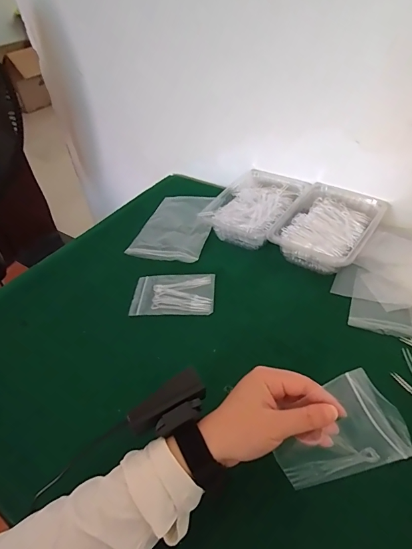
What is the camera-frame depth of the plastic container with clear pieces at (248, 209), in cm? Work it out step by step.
Edge pixels: (198, 215), (310, 185)
Physical size parallel to the image plane ≈ 20.3 cm
Size in pixels = √((310 - 198)² + (215 - 185)²) = 116 px
Focal length ≈ 380 px
Distance = focal length · physical size / size in pixels = 380 · 20.3 / 116 = 66.5 cm
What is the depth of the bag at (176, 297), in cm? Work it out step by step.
Edge pixels: (133, 295), (214, 294)
Physical size parallel to the image plane ≈ 12.1 cm
Size in pixels = √((214 - 133)² + (295 - 294)²) = 81 px
Distance = focal length · physical size / size in pixels = 380 · 12.1 / 81 = 56.8 cm
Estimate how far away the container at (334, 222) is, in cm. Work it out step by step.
Edge pixels: (350, 191), (298, 265)
Physical size parallel to the image plane ≈ 14.5 cm
Size in pixels = √((350 - 298)² + (265 - 191)²) = 90 px
Distance = focal length · physical size / size in pixels = 380 · 14.5 / 90 = 61.2 cm
